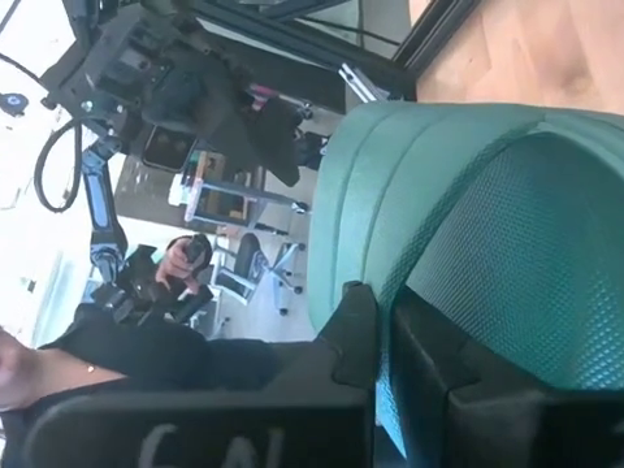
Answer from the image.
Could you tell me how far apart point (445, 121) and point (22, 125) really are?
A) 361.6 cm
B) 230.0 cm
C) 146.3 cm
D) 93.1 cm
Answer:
A
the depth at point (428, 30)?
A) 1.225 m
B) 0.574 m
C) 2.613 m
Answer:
B
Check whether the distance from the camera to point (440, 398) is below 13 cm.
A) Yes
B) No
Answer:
A
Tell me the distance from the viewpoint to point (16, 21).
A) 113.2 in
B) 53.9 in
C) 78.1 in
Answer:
A
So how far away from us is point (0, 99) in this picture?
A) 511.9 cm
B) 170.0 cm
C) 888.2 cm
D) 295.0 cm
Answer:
D
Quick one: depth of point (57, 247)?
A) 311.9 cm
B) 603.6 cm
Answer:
A
